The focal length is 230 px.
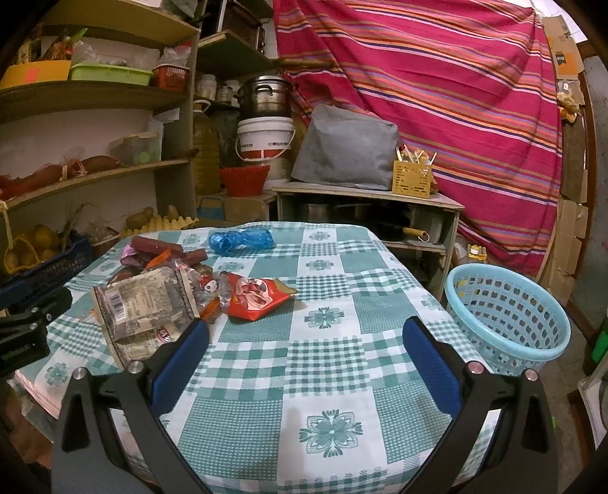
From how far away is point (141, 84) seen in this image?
50.7 centimetres

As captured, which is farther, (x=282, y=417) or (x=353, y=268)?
(x=353, y=268)

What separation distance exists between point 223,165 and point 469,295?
1228mm

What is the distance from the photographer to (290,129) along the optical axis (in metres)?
1.086

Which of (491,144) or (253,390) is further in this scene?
(491,144)

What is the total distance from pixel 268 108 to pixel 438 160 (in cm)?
89.0

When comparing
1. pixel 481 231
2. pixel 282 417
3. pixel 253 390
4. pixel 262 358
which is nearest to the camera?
pixel 282 417

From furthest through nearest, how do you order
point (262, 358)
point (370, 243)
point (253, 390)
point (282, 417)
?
point (370, 243) > point (262, 358) > point (253, 390) > point (282, 417)

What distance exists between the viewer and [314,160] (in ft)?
3.440

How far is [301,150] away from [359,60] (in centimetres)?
62.0

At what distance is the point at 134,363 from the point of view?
2.42 inches

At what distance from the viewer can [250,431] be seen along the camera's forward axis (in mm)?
138

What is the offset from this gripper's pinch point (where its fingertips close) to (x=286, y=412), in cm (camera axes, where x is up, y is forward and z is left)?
(-9.7, 2.8, 1.6)

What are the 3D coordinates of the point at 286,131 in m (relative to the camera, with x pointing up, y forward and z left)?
(0.597, 1.073, 0.091)

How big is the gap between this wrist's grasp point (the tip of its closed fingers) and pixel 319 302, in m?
0.187

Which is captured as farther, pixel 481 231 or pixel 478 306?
pixel 481 231

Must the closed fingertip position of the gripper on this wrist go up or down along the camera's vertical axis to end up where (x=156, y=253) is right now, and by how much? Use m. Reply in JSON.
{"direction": "up", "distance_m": 0.031}

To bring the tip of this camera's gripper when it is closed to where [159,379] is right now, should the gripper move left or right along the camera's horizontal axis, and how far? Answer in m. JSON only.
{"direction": "left", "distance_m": 0.051}

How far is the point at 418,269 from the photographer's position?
1.097 metres

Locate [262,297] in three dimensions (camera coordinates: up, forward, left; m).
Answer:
(-0.064, 0.304, 0.056)

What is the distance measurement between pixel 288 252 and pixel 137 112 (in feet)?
3.214

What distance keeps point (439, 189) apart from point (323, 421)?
1220 mm

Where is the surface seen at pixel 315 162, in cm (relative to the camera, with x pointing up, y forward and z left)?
(41.2, 104.9, -5.3)

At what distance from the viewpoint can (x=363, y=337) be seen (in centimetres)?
24.5

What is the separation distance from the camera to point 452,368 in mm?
63

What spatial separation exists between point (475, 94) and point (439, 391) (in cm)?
146.9

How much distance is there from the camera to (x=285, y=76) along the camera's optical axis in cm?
111.6
